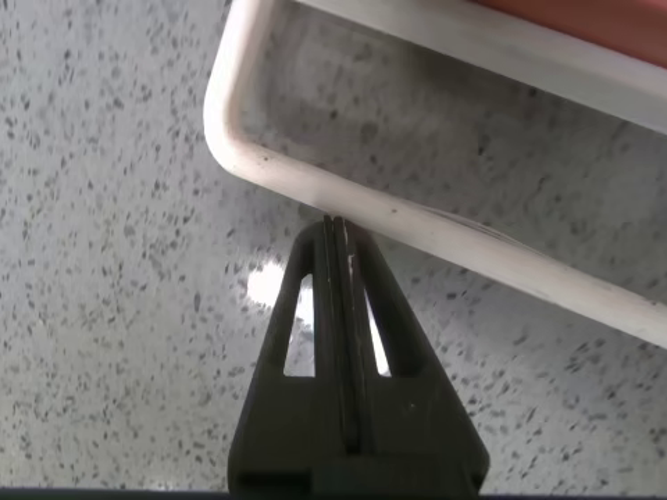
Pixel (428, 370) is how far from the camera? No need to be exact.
About 8 cm.
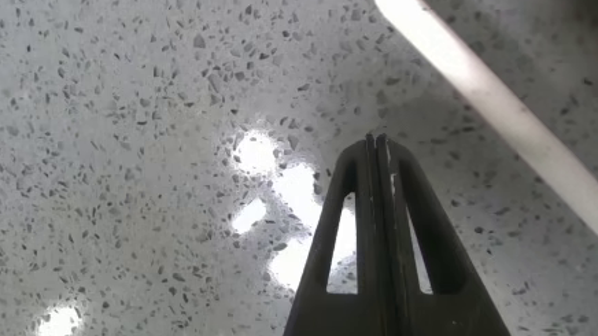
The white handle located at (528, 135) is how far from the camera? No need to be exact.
About 11 cm.
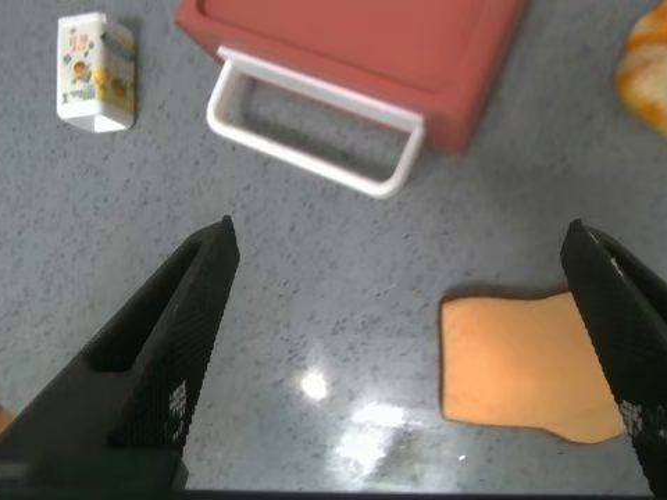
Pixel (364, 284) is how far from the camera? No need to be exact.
About 33 cm.
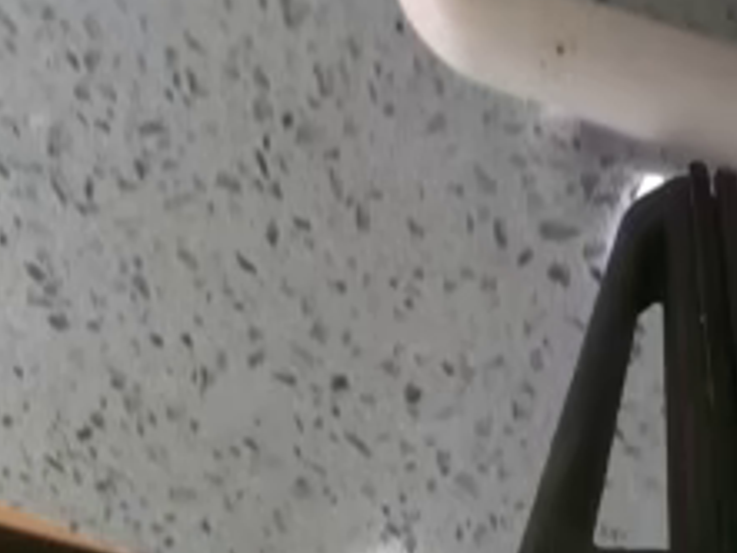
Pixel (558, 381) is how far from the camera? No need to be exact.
About 16 cm.
